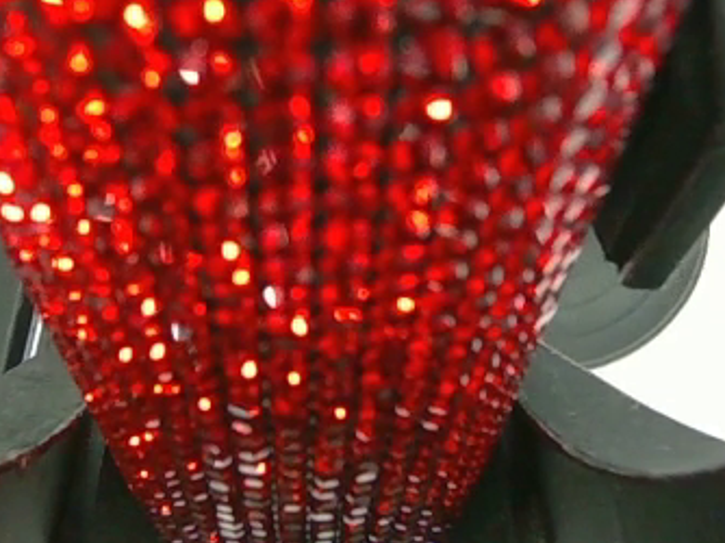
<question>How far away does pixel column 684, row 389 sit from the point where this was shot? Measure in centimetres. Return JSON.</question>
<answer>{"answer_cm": 30.3}</answer>
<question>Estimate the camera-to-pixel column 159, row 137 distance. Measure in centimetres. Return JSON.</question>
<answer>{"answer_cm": 4.9}</answer>
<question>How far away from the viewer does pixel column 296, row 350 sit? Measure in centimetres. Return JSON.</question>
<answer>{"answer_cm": 6.3}</answer>
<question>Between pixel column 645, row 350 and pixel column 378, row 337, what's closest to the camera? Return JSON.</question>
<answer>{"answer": "pixel column 378, row 337"}</answer>
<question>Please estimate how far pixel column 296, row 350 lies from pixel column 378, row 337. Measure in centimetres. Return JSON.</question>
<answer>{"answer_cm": 0.6}</answer>
